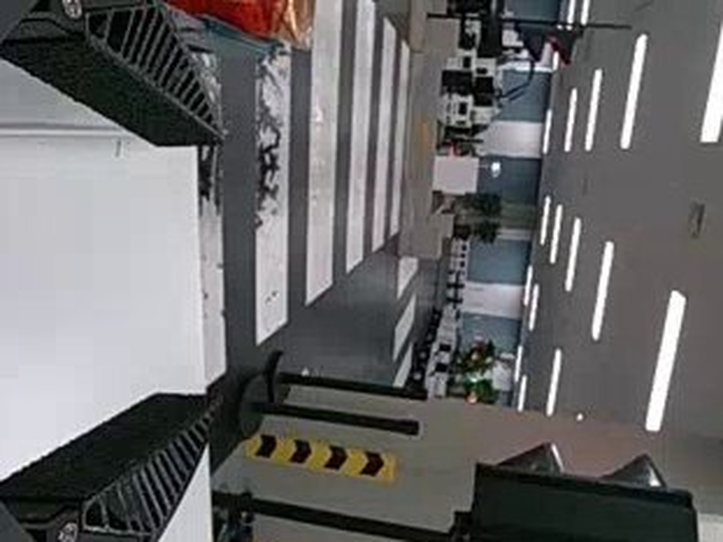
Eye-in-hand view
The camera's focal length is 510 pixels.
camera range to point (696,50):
396 cm
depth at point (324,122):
336 cm
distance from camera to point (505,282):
1316 cm
